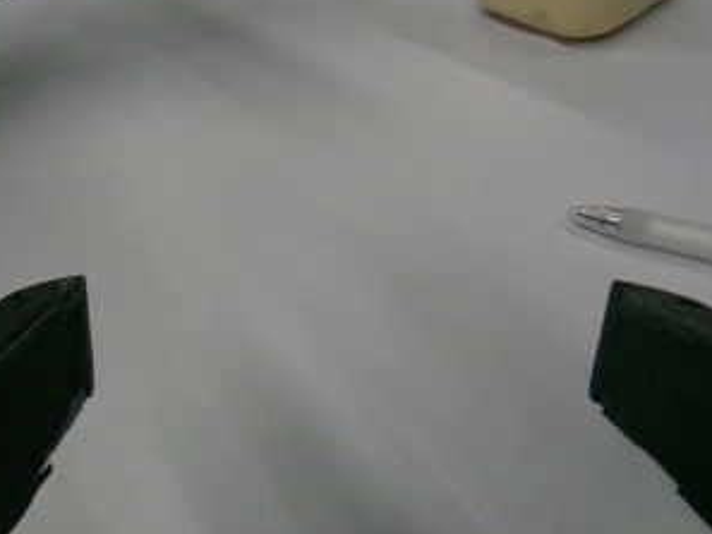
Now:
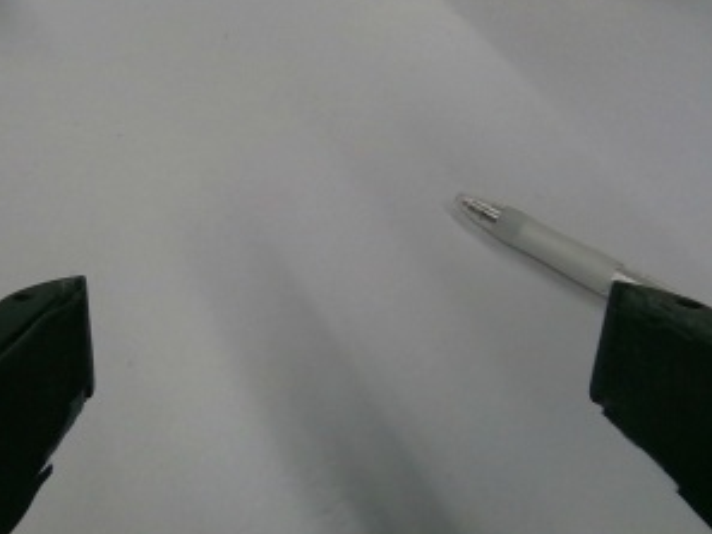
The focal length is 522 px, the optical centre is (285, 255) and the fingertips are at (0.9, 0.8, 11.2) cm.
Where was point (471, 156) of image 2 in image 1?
[568, 180]
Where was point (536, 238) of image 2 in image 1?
[668, 232]
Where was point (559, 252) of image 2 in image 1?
[698, 240]
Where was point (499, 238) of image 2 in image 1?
[626, 241]
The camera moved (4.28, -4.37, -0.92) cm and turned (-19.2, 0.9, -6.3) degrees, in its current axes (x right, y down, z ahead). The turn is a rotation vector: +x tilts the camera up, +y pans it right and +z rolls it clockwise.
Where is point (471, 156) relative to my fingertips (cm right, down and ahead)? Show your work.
In image 1: (568, 180)
Lens distortion: small
Corrected for the turn = (568, 180) rotated by (19.2, -0.9, 6.3) degrees = (603, 23)
Disparity in y = 23 − 156 = -133 px
Pixels from centre = 23 − 255 = -232 px
Depth = (focal length × move down − pixels from centre × move ahead) / disparity = (522 × (-4.37) − (-232) × (-0.92)) / (-133) = (-2281.14 − 213.44) / (-133) = -2494.58 / (-133) = 18.8 cm
Right of the camera = (x − centre x) × depth / focal length = (471 − 285) × 18.8 / 522 = 6.7 cm
Down from the camera = (y − centre y) × depth / focal length = (156 − 255) × 18.8 / 522 = -3.6 cm
Offset = (right, down, depth) − fingertips = (6.7, -3.6, 18.8) − (0.9, 0.8, 11.2) = (5.8, -4.4, 7.6) cm
If I closed now, would that point be between the fingertips? no
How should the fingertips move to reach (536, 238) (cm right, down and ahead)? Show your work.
In image 1: (668, 232)
Lens distortion: small
Corrected for the turn = (668, 232) rotated by (19.2, -0.9, 6.3) degrees = (688, 95)
Disparity in x = 688 − 536 = 152 px
Pixels from centre = 688 − 285 = 403 px
Depth = (focal length × move right − pixels from centre × move ahead) / disparity = (522 × 4.28 − 403 × (-0.92)) / 152 = (2234.16 − (-370.76)) / 152 = 2604.92 / 152 = 17.1 cm
Right of the camera = (x − centre x) × depth / focal length = (536 − 285) × 17.1 / 522 = 8.2 cm
Down from the camera = (y − centre y) × depth / focal length = (238 − 255) × 17.1 / 522 = -0.6 cm
Offset = (right, down, depth) − fingertips = (8.2, -0.6, 17.1) − (0.9, 0.8, 11.2) = (7.3, -1.4, 5.9) cm
If I closed now, would that point be between the fingertips? no
